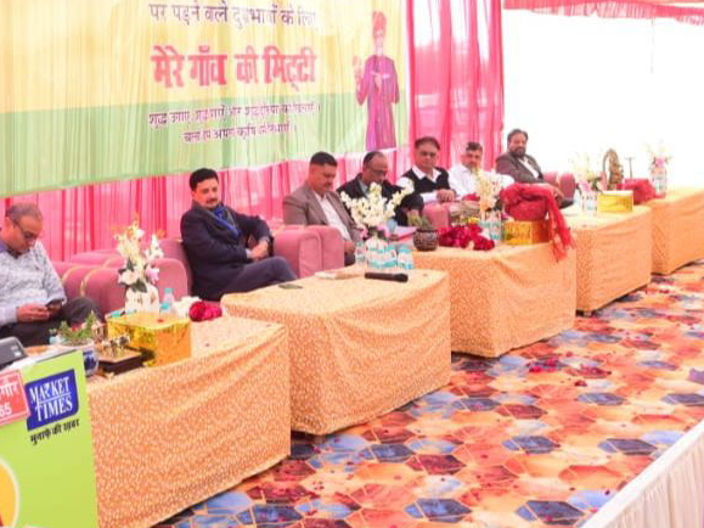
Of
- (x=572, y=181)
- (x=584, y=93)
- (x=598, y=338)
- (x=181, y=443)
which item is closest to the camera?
(x=181, y=443)

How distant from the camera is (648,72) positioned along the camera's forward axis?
14143 millimetres

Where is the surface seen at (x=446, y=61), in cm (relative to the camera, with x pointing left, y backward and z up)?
(-73, -846, 160)

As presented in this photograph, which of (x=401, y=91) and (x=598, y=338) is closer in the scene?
(x=598, y=338)

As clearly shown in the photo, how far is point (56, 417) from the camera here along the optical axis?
1632mm

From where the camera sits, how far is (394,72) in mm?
7514

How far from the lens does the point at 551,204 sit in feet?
19.8

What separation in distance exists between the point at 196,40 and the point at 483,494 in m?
3.04

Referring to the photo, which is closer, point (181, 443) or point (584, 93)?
point (181, 443)

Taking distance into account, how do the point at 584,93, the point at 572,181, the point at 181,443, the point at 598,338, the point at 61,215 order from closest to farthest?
the point at 181,443 < the point at 61,215 < the point at 598,338 < the point at 572,181 < the point at 584,93

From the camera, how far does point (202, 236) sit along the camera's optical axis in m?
5.24

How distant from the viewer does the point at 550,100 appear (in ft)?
38.2

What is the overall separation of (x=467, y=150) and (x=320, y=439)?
401 centimetres

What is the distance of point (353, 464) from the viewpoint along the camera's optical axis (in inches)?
164

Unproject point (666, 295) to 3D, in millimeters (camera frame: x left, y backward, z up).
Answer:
(-2161, -7638, -219)

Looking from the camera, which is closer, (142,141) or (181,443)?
(181,443)

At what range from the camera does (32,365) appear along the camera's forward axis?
5.18 feet

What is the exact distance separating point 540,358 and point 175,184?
2223mm

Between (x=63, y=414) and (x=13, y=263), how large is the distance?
8.80 ft

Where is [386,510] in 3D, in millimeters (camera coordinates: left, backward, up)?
(-115, -3707, -865)

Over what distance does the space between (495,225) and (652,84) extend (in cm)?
907

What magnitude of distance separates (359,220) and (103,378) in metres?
2.13

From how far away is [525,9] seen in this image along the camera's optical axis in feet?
29.6
